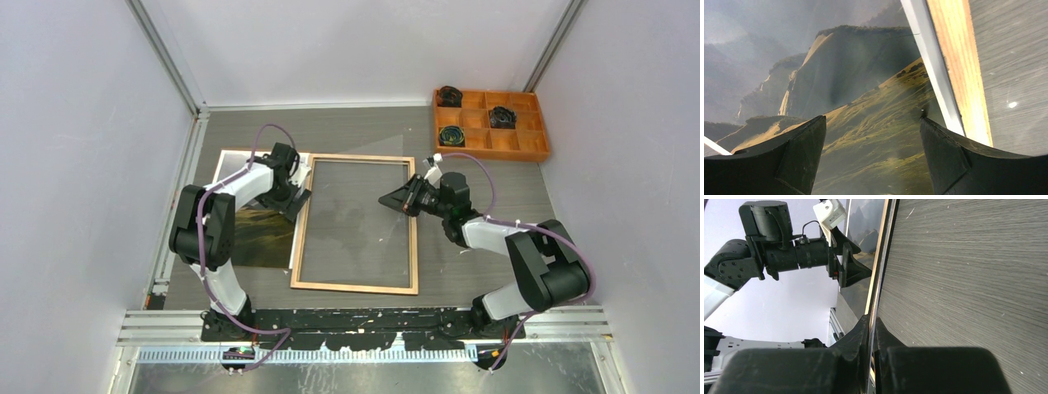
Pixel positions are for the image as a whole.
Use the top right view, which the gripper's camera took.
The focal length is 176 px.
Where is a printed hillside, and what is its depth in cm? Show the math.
Location: (858, 81)
Endpoints: (827, 29), (856, 98)
Size in pixels = √((856 - 827)² + (98 - 29)²) = 75 px
True size ≈ 5.7 cm
Distance from the camera = focal length × true size / size in pixels = 176 × 5.7 / 75 = 13.4 cm
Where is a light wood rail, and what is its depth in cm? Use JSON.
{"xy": [957, 61], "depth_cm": 9.9}
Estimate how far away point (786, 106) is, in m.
0.166
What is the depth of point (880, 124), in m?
0.164
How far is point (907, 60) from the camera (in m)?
0.120
